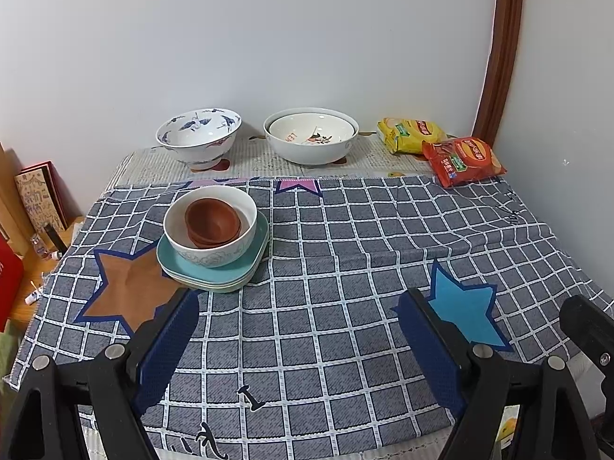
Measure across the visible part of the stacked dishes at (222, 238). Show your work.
Physical size ≈ 13.5 cm
Edges: (163, 225), (265, 248)
Size in pixels = √((265 − 163)² + (248 − 225)²) = 105 px
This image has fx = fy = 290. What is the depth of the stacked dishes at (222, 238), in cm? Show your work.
Distance = focal length × physical size / size in pixels = 290 × 13.5 / 105 = 37.3 cm
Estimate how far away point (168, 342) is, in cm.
8.3
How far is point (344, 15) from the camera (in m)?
0.521
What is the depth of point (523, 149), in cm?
59.2
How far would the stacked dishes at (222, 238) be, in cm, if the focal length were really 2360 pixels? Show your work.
Distance = focal length × physical size / size in pixels = 2360 × 13.5 / 105 = 303.4 cm
